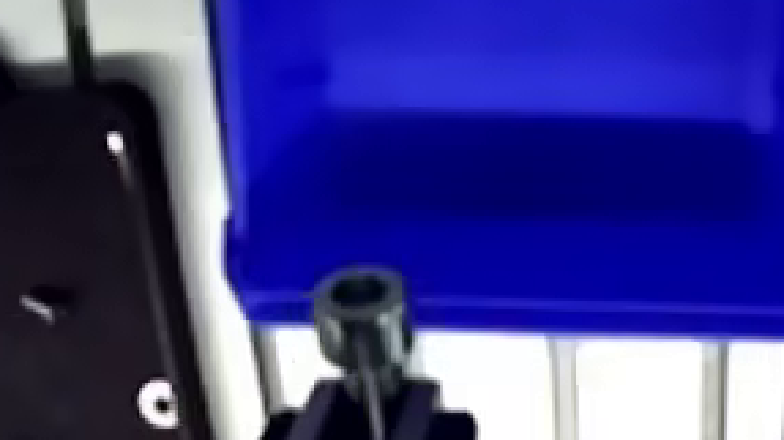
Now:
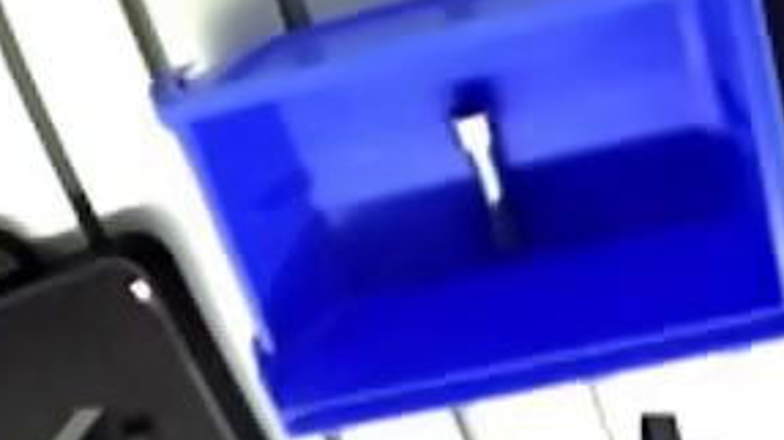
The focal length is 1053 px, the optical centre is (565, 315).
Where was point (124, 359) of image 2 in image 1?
[71, 215]
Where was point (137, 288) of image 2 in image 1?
[113, 139]
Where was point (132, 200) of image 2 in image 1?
[134, 46]
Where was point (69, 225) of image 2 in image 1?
[58, 56]
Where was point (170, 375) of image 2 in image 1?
[114, 246]
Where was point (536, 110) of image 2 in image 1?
[587, 60]
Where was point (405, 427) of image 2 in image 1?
hidden
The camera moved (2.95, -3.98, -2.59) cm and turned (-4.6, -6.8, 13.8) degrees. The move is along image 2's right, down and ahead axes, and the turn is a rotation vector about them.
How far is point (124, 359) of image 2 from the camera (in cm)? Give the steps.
Match in image 1: (71, 215)
Lens distortion: too large to triangulate
Depth: about 35.9 cm
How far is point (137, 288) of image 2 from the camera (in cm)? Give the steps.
Match in image 1: (113, 139)
Lens distortion: too large to triangulate
Depth: about 33.5 cm
